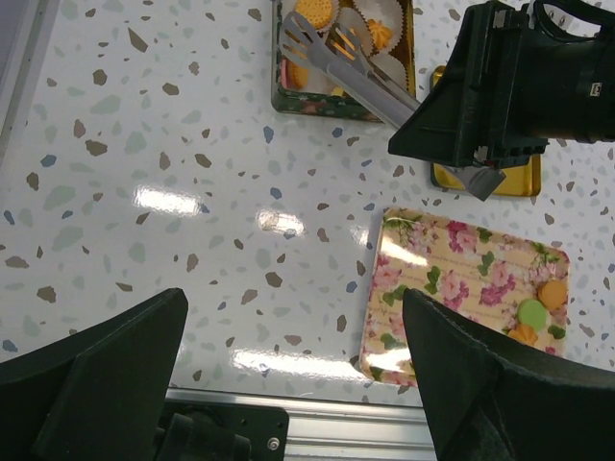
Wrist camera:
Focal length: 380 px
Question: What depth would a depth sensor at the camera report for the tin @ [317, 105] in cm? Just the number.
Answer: 44.4

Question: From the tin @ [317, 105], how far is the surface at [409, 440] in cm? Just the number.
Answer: 42.2

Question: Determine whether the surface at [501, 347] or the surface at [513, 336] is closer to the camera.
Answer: surface at [501, 347]

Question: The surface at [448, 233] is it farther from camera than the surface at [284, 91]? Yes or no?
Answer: yes

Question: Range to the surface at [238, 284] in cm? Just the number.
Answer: 42.8

